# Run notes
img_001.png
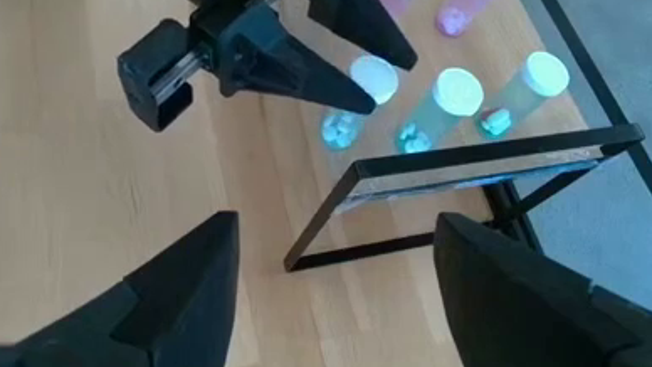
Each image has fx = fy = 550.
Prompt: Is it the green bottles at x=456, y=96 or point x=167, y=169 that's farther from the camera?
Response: point x=167, y=169

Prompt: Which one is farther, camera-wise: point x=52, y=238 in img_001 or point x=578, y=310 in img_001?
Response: point x=52, y=238 in img_001

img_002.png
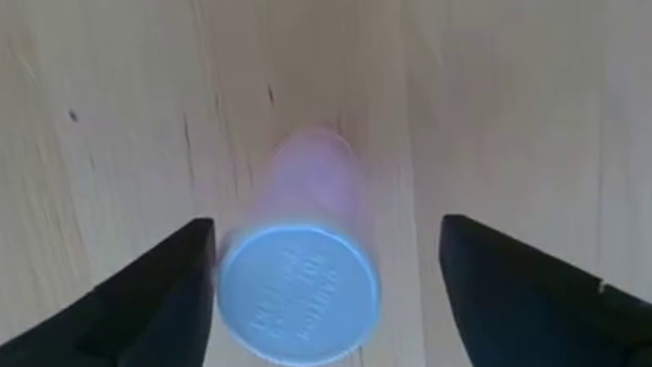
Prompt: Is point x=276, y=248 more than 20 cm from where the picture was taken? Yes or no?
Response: no

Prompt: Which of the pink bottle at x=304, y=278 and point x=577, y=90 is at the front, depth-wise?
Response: pink bottle at x=304, y=278

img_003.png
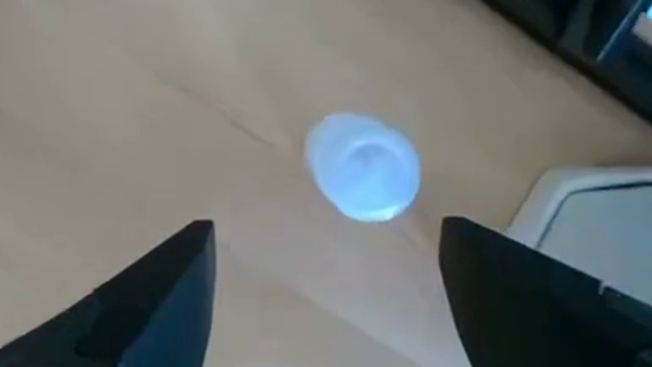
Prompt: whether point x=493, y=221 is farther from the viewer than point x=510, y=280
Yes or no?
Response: yes

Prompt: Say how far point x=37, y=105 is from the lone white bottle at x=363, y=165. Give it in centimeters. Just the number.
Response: 14.4

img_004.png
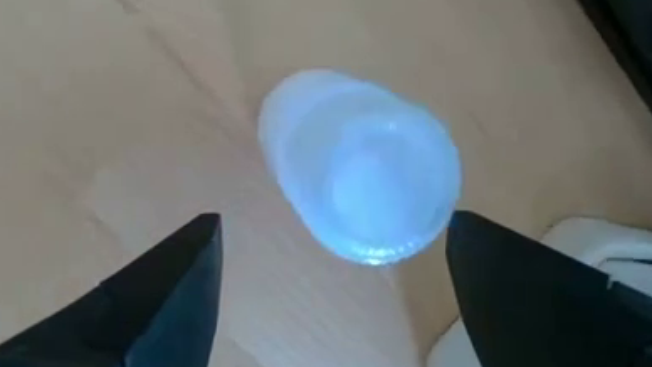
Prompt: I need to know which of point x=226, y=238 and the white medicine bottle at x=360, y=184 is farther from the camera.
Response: point x=226, y=238

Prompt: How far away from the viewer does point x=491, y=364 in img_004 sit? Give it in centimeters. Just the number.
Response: 9.3

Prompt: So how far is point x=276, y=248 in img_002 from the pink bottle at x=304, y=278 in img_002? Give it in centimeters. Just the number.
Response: 0.7

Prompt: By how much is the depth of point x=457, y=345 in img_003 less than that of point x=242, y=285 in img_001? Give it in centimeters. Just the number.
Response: 16.1

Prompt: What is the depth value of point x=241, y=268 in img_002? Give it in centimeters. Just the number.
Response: 9.0

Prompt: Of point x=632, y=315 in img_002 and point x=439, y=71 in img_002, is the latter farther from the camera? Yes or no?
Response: yes

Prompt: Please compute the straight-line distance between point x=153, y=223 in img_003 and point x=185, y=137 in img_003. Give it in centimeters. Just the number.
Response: 4.1

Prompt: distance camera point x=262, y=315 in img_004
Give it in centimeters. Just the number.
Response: 17.3

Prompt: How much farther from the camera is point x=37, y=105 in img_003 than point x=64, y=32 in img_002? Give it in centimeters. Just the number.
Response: 8.6

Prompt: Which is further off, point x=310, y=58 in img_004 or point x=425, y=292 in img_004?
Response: point x=425, y=292 in img_004

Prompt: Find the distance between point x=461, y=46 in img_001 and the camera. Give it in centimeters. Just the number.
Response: 39.6

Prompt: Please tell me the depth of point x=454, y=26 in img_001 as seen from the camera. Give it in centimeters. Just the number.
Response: 38.9

